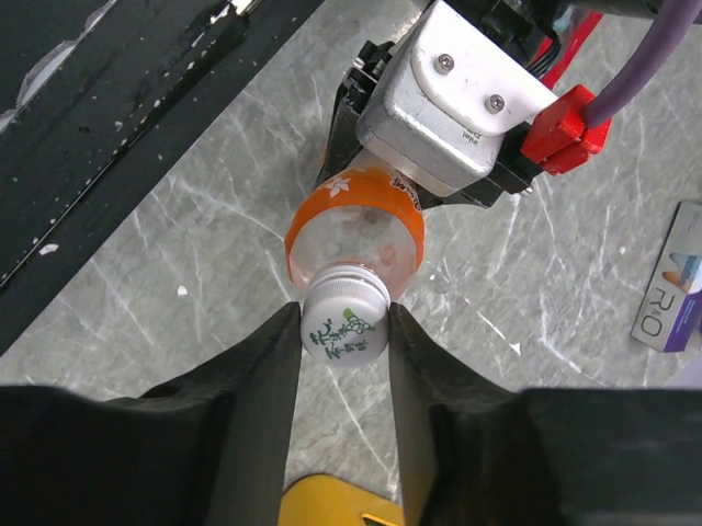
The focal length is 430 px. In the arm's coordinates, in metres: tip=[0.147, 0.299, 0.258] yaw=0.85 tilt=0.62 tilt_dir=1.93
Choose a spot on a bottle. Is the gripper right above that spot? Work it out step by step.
Bottle: pixel (354, 240)
Going straight down, the gripper lands at: (343, 313)
Error right in the picture ≈ 0.012 m
Error up in the picture ≈ 0.018 m
Picture right, in the arm's axes = (cos(yaw), sin(yaw)) = (cos(0.85), sin(0.85)) = (0.660, 0.751)
Picture up, in the arm's axes = (-sin(yaw), cos(yaw)) = (-0.751, 0.660)
Move = error right × picture right + error up × picture up = 0.012 × (0.660, 0.751) + 0.018 × (-0.751, 0.660) = (-0.006, 0.021) m
Goal = tip + move = (0.147, 0.299) + (-0.006, 0.021) = (0.141, 0.320) m
Distance to move = √((-0.006)² + 0.021²) = 0.022 m
Lined up (within 0.02 m)? 0.022 ≥ 0.02, so no
